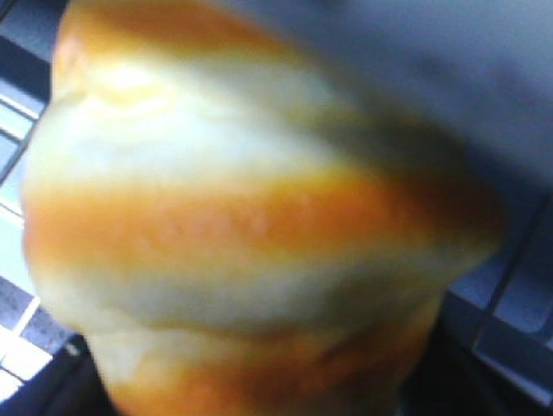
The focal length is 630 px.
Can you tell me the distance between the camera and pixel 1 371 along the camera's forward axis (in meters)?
0.204

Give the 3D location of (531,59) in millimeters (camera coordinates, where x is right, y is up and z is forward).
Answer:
(24, 14, 61)

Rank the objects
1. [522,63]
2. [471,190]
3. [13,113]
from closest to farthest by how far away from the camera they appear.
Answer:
1. [522,63]
2. [471,190]
3. [13,113]

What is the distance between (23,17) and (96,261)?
0.458 ft

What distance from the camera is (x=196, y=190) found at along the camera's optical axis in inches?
2.84

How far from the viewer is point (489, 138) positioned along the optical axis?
2.96 inches

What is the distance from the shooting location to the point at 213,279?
74 millimetres

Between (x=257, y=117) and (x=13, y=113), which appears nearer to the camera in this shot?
(x=257, y=117)

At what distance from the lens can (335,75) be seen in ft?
0.243

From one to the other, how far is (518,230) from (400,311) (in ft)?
0.432

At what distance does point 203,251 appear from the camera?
2.89 inches

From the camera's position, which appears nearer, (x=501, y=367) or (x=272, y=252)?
(x=272, y=252)

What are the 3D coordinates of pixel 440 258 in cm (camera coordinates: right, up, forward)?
(2.0, -0.6, 8.0)

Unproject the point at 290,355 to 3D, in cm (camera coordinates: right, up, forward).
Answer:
(0.2, -1.9, 8.1)

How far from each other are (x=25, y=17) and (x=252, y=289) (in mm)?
151

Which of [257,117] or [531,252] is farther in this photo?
[531,252]

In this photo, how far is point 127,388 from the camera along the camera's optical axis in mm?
84

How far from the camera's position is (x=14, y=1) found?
0.187 meters

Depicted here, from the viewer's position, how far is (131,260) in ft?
0.246

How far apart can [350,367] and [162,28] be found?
0.164ft

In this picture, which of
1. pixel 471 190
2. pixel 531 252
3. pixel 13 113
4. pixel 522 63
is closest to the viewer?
pixel 522 63
